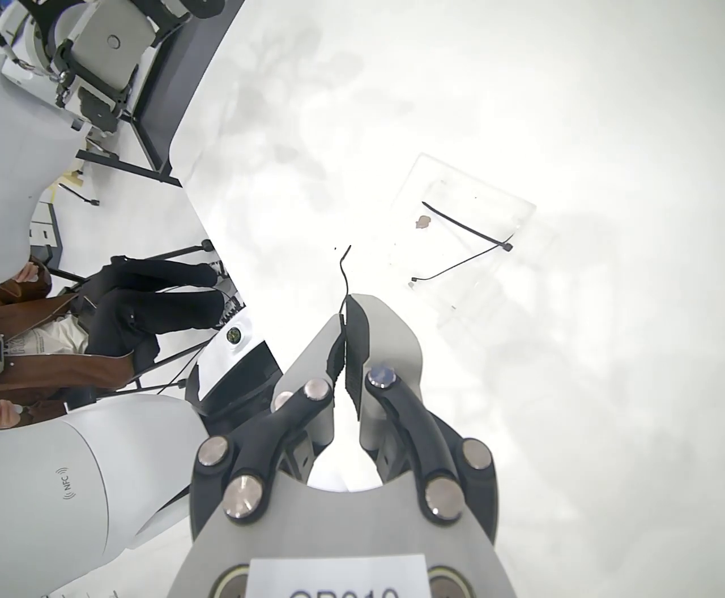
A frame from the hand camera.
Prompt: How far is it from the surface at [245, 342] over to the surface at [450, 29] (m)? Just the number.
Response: 0.682

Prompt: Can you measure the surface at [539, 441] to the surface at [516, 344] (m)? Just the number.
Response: 0.080

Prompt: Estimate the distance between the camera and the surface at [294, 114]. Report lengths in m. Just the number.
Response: 0.311

